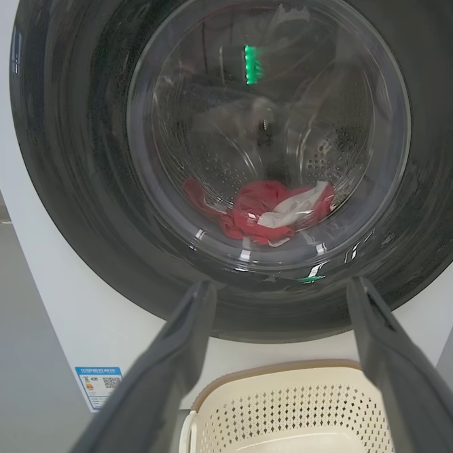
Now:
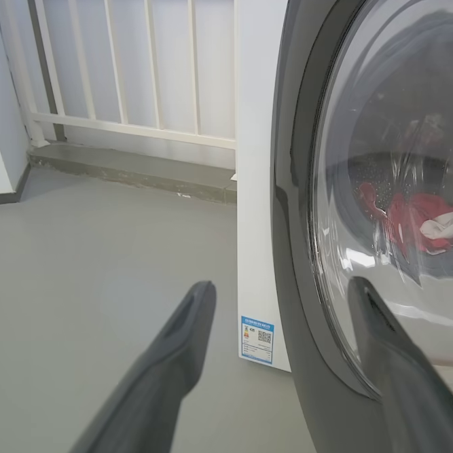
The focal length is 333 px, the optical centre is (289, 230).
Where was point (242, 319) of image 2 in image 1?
[77, 371]
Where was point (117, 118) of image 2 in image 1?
out of view
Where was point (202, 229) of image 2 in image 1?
hidden
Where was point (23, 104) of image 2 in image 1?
out of view
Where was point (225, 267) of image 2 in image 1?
hidden
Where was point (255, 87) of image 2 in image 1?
out of view
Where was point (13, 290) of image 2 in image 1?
out of view
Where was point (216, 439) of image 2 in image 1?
out of view
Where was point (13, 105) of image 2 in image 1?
out of view
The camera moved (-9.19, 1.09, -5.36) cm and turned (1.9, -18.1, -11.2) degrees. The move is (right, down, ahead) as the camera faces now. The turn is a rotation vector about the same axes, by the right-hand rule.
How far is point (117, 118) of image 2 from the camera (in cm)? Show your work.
Same point in image 1: out of view, so can't triangulate
Estimated depth ≈ 125.5 cm
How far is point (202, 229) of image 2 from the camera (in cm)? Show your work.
Same point in image 1: hidden, so can't triangulate
Estimated depth ≈ 106.9 cm
